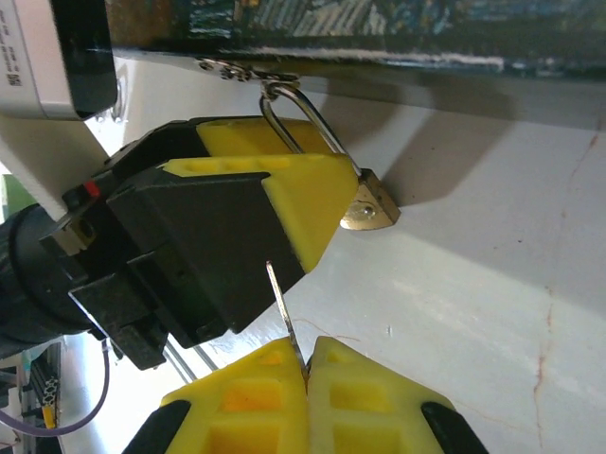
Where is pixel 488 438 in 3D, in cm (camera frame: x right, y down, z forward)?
(7.0, 7.9, 13.8)

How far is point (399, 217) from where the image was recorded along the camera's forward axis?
0.161 meters

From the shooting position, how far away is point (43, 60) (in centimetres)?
11.1

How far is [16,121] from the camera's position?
0.403 ft

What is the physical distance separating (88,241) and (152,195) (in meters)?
0.033

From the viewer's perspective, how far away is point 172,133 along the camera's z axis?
161 millimetres

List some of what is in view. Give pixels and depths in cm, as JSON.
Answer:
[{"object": "table", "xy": [492, 285], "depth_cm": 13.4}]

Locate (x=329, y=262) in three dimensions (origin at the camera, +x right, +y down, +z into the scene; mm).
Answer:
(14, 18, 194)

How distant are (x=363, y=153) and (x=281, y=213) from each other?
0.256ft

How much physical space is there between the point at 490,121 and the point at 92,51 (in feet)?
0.467

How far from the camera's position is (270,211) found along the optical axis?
110 millimetres

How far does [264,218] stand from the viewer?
0.111 meters

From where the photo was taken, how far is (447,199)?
145mm

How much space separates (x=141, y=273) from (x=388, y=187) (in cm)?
10.6

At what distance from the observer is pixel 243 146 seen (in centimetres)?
16.8

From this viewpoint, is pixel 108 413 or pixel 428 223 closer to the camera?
pixel 428 223

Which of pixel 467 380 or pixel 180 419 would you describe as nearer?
pixel 180 419

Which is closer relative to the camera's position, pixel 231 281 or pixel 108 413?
pixel 231 281
